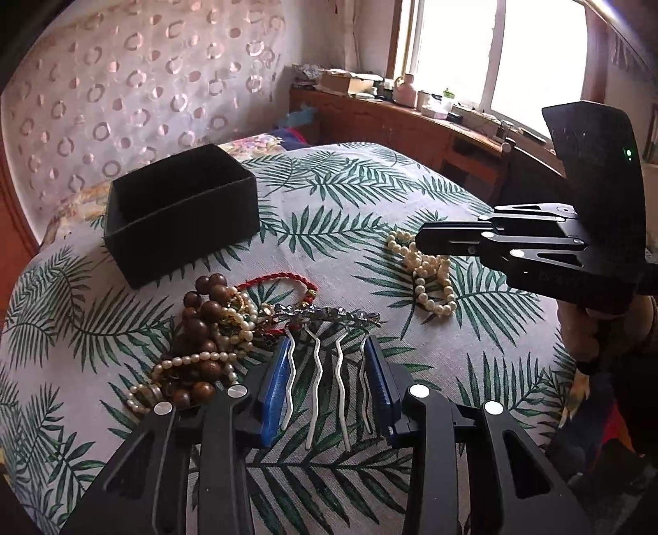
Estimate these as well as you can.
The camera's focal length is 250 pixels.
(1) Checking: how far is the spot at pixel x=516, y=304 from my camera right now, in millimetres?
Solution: Approx. 188 millimetres
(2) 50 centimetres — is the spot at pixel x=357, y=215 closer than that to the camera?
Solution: Yes
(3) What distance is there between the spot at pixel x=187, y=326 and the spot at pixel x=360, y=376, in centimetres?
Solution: Approx. 10.5 centimetres
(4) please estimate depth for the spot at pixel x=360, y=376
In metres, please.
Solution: Approx. 0.140 metres
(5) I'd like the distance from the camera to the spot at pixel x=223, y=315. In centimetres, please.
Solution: Approx. 14.1 centimetres
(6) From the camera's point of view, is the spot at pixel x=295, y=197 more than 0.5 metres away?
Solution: No
